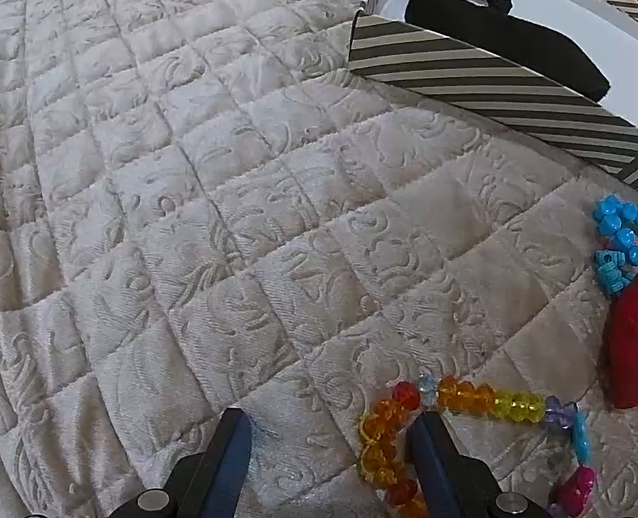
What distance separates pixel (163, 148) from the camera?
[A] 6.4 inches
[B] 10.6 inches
[A]
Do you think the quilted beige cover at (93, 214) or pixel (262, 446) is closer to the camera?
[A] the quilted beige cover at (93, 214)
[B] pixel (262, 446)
[B]
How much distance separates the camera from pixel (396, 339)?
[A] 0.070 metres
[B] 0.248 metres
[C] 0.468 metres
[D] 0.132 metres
[D]
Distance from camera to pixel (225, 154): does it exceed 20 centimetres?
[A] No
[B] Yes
[A]
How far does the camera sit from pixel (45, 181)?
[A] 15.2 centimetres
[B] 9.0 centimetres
[A]
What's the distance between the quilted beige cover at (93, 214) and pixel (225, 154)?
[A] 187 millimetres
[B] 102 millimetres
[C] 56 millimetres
[C]
